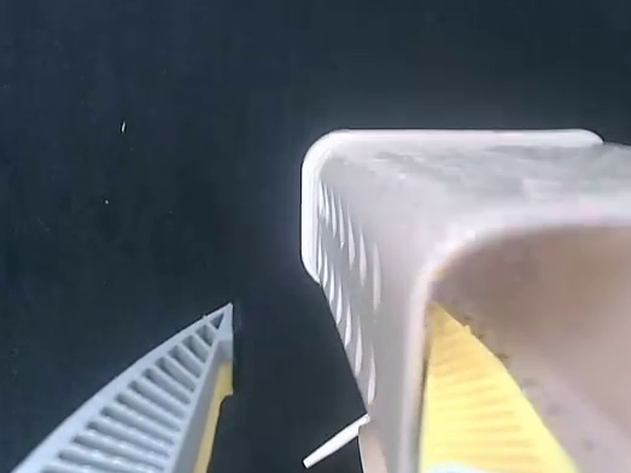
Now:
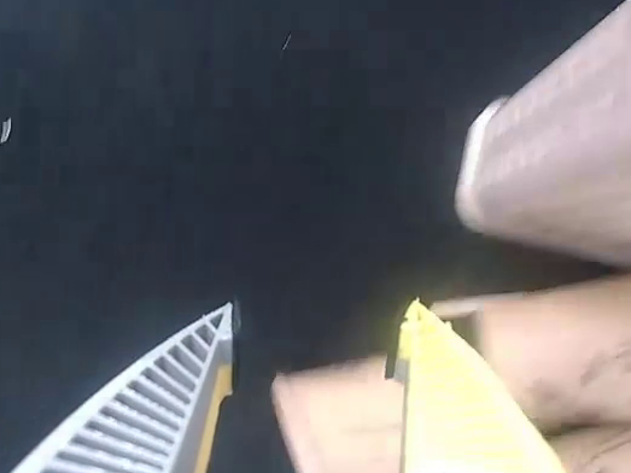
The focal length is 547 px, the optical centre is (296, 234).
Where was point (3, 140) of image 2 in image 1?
out of view
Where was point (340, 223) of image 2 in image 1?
hidden
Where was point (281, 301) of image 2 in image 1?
hidden
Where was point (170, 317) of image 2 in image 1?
out of view
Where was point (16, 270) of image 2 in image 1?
out of view
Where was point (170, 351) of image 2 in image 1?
on the gripper
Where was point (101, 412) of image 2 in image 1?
on the gripper
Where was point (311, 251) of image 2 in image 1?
hidden
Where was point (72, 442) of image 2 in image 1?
on the gripper
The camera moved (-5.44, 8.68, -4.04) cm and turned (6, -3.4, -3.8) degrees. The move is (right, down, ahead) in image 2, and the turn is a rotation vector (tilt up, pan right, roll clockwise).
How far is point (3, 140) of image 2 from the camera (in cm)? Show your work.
In image 1: out of view, so can't triangulate
Depth by eye: about 27.8 cm
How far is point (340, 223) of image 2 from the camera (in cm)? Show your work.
In image 1: hidden, so can't triangulate
Depth by eye: about 28.3 cm
